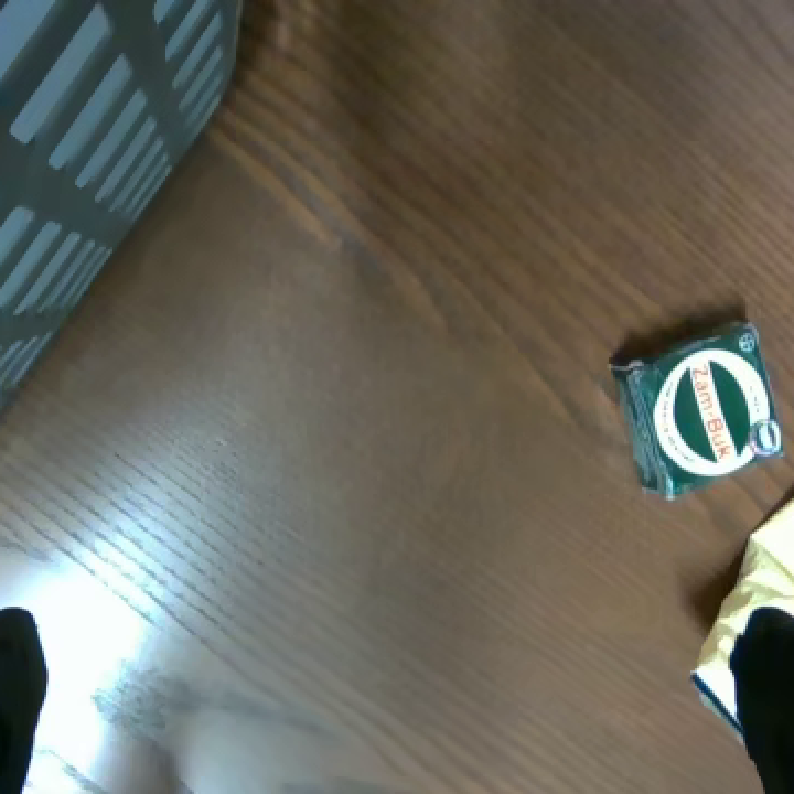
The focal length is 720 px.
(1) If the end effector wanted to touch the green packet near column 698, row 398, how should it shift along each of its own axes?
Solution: right 139 mm; down 66 mm; forward 213 mm
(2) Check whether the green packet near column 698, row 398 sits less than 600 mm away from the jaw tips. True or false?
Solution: true
